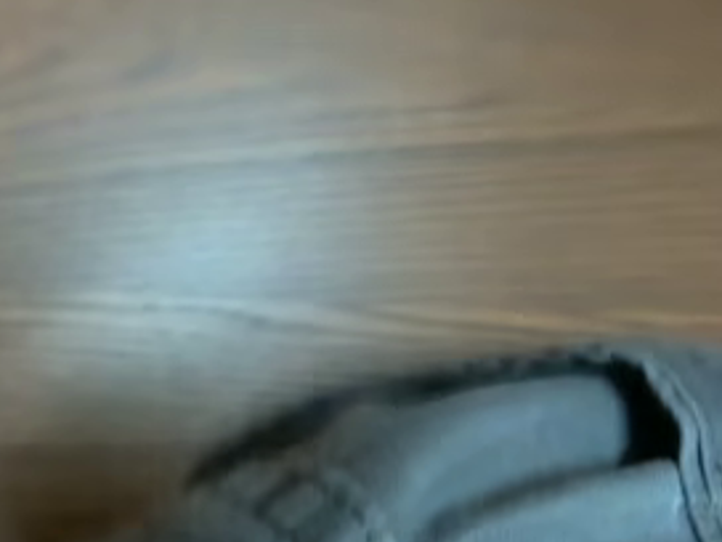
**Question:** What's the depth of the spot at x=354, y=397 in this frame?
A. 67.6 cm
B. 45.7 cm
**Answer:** B

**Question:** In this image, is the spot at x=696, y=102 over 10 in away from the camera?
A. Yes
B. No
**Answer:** A

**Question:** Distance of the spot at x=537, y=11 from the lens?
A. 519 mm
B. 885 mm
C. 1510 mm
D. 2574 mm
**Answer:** A

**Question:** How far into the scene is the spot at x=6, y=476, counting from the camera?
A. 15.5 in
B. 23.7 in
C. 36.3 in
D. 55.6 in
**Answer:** A

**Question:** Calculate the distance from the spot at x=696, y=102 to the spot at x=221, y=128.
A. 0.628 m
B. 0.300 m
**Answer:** B

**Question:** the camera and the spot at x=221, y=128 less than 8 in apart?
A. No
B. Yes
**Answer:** A

